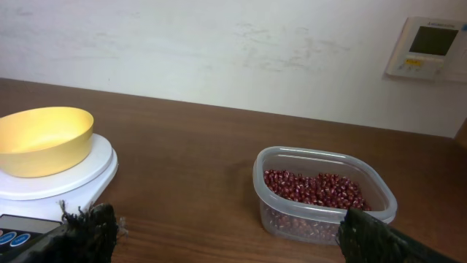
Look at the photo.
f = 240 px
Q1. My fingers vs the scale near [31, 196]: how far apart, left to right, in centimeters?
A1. Best guess: 22.9 centimeters to the left.

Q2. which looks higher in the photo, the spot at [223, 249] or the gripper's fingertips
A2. In the photo, the gripper's fingertips appear higher than the spot at [223, 249].

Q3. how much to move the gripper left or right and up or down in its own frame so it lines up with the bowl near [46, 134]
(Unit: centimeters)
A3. The gripper should go 27.4 centimeters to the left and 7.6 centimeters down.

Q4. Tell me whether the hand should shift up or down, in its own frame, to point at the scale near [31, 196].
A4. Move down.

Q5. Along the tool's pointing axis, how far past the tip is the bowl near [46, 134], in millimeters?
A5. 238 millimeters ahead.

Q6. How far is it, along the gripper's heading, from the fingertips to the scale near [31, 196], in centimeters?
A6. The scale near [31, 196]: 13.9 centimeters.

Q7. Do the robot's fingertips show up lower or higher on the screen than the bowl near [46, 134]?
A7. The robot's fingertips are lower in the picture.

